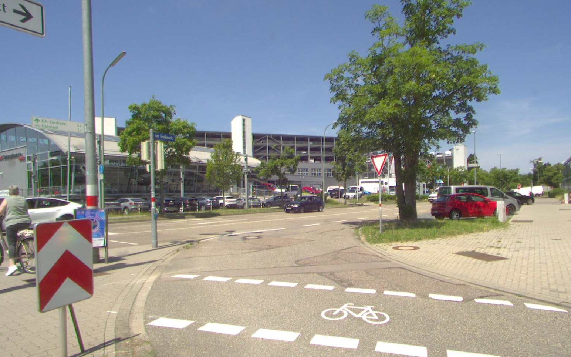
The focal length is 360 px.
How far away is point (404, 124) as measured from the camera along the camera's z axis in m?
13.6

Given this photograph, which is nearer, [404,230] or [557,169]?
[404,230]

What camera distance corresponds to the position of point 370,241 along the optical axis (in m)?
11.8

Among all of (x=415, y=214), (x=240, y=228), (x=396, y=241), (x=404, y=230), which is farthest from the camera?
(x=240, y=228)

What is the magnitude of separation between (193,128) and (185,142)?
1.35 metres

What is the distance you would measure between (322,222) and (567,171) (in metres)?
79.5

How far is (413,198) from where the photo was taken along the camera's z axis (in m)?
15.3

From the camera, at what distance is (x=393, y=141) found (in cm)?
1524

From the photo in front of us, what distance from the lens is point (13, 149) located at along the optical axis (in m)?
52.0

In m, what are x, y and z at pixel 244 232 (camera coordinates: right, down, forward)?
(-1.76, 2.25, 15.67)

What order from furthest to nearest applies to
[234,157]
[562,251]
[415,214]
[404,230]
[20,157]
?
[20,157]
[234,157]
[415,214]
[404,230]
[562,251]

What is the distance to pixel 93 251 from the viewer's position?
356 centimetres

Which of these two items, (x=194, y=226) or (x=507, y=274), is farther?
(x=194, y=226)

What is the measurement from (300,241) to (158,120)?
18.5 metres

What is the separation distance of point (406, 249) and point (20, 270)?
940 centimetres

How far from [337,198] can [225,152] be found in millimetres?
29092

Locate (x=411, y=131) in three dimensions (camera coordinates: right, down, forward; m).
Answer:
(4.46, -1.60, 12.71)

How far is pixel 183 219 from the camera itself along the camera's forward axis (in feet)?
80.6

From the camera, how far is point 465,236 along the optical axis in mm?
12254

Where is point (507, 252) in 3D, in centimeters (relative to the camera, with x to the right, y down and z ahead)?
(568, 183, 890)

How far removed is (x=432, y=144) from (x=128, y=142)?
58.7ft

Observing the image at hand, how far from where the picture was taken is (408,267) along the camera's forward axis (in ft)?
26.3
